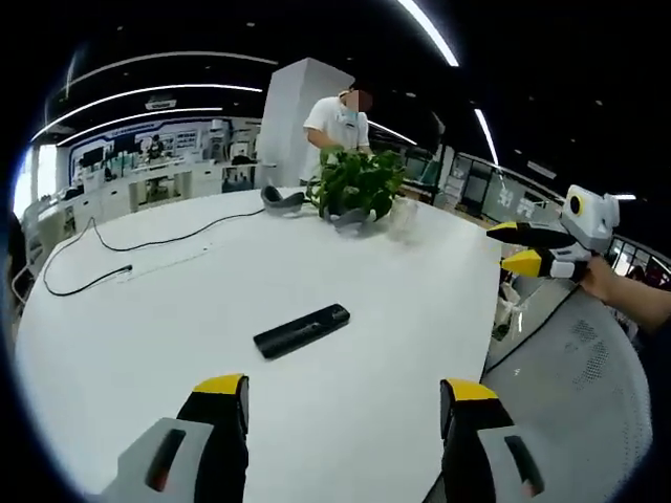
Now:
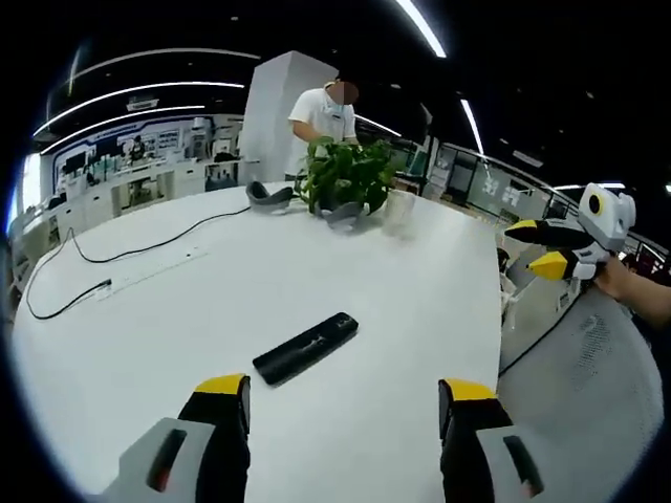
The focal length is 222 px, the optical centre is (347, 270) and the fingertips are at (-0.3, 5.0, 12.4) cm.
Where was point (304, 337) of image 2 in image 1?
[301, 321]
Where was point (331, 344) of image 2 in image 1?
[325, 329]
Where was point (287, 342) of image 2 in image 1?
[286, 324]
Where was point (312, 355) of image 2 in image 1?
[307, 337]
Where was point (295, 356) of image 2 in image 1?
[291, 337]
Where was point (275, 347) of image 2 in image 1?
[274, 328]
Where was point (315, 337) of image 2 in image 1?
[310, 322]
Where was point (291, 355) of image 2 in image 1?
[289, 336]
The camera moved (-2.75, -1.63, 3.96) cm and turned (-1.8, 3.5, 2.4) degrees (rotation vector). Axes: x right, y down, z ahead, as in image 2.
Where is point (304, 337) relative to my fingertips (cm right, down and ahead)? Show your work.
In image 1: (301, 321)
Lens distortion: small
Without the rotation = (301, 321) rotated by (1.8, -3.5, -2.4) degrees = (289, 317)
Disparity in y = 317 - 337 = -20 px
Pixels from centre = 317 - 270 = 47 px
Depth = (focal length * move down - pixels from centre * move ahead) / disparity = (222 * (-1.63) - 47 * 3.96) / (-20) = (-361.86 - 186.12) / (-20) = -547.98 / (-20) = 27.4 cm
Right of the camera: about -5.6 cm
Down from the camera: about 8.6 cm
From the fingertips = (right, down, depth) - fingertips = (-5.6, 8.6, 27.4) - (-0.3, 5.0, 12.4) = (-5.3, 3.6, 15.0) cm
Between the fingers? no
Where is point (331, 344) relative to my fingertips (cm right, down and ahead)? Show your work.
In image 1: (325, 329)
Lens distortion: small
Without the rotation = (325, 329) rotated by (1.8, -3.5, -2.4) degrees = (314, 323)
Disparity in y = 323 - 344 = -21 px
Pixels from centre = 323 - 270 = 53 px
Depth = (focal length * move down - pixels from centre * move ahead) / disparity = (222 * (-1.63) - 53 * 3.96) / (-21) = (-361.86 - 209.88) / (-21) = -571.74 / (-21) = 27.2 cm
Right of the camera: about -2.0 cm
Down from the camera: about 9.4 cm
From the fingertips = (right, down, depth) - fingertips = (-2.0, 9.4, 27.2) - (-0.3, 5.0, 12.4) = (-1.7, 4.4, 14.8) cm
Between the fingers? no
